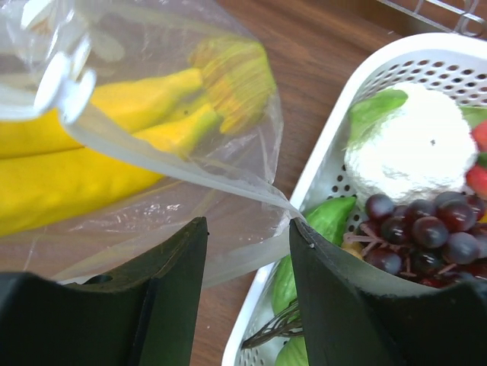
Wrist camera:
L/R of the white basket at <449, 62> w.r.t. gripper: Right.
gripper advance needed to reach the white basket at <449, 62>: 144 millimeters.
